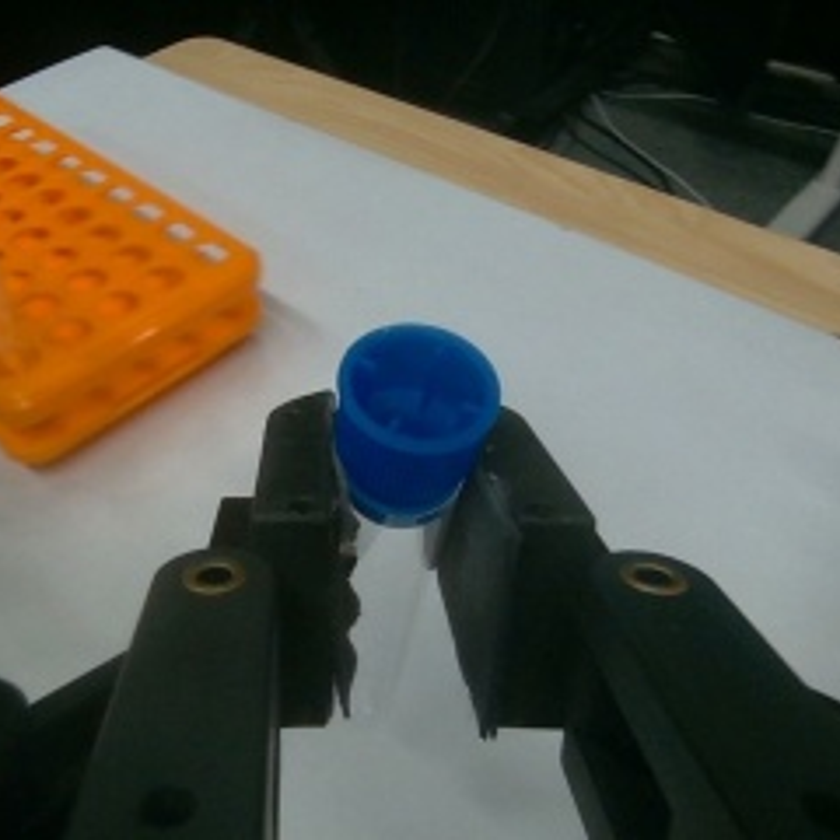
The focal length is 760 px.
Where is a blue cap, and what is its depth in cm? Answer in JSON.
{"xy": [414, 379], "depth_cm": 8.5}
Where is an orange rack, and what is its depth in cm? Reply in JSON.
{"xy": [127, 274], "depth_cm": 31.1}
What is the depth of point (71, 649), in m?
0.252
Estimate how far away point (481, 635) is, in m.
0.082
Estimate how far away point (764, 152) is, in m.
1.607
